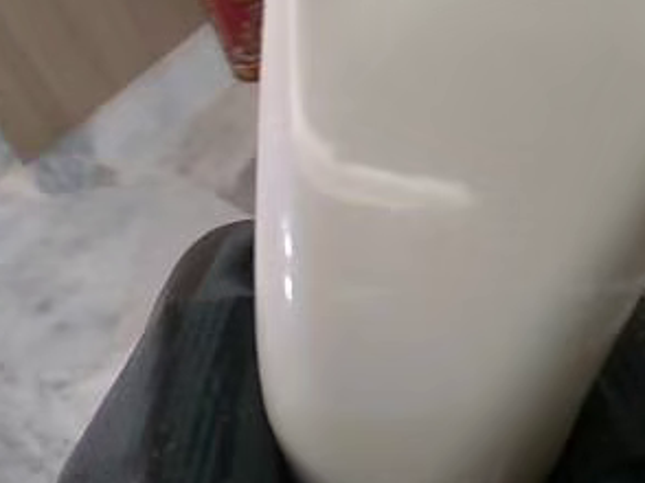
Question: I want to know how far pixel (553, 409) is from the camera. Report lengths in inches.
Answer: Looks like 2.5 inches.

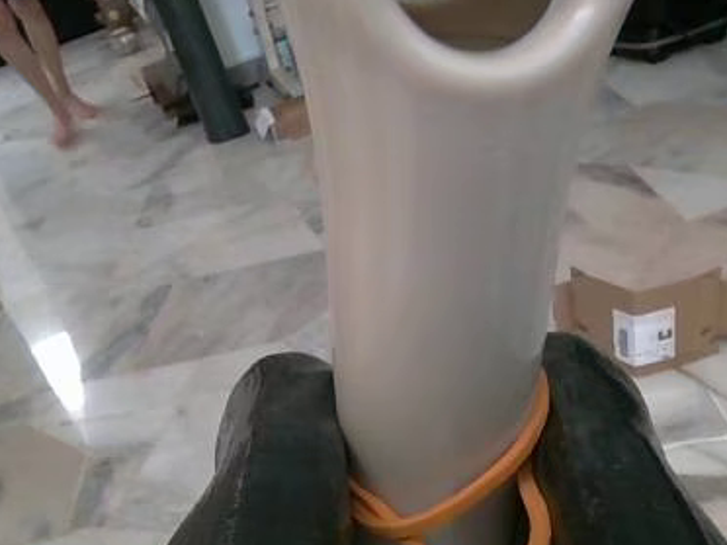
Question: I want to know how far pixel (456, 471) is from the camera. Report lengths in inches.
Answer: Looks like 2.9 inches.

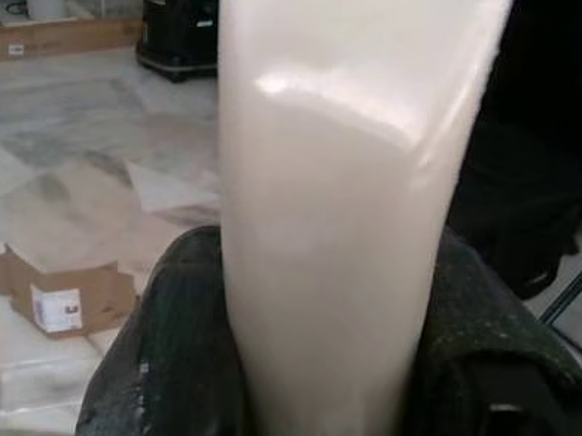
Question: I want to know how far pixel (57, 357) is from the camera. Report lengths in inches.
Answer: Looks like 39.7 inches.

